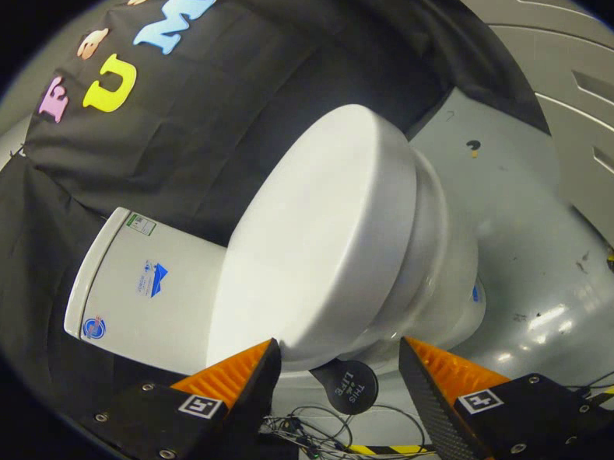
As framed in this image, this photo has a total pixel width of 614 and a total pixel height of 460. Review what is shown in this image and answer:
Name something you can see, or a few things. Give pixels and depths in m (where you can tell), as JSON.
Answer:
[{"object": "bowl", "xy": [439, 273]}, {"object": "floor", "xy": [538, 258], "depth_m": 0.314}, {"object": "cistern", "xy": [149, 289], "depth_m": 0.409}, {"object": "toilet lid", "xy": [322, 236]}]

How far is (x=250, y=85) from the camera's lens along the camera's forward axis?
0.768 meters

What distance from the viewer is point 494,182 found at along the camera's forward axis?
1.525 feet

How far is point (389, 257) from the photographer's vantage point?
12.2cm

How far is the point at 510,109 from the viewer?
1.660 ft

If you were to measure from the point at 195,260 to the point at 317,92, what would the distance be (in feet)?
2.484

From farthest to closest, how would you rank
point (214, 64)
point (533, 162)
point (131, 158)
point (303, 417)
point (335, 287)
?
point (131, 158) → point (214, 64) → point (303, 417) → point (533, 162) → point (335, 287)

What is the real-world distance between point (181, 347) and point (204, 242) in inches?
10.73

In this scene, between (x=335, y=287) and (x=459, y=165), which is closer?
(x=335, y=287)

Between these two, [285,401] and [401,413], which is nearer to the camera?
[401,413]

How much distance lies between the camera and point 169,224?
1.044 metres

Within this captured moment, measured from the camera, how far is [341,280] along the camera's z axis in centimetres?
11.7

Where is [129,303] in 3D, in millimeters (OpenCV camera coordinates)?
(-335, 148, 368)

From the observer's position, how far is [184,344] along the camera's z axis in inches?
14.92

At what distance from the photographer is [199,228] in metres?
1.093

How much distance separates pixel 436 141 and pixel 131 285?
2.984ft

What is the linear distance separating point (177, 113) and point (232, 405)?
1.044 meters

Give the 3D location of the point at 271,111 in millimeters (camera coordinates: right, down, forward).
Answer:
(-141, -496, 837)
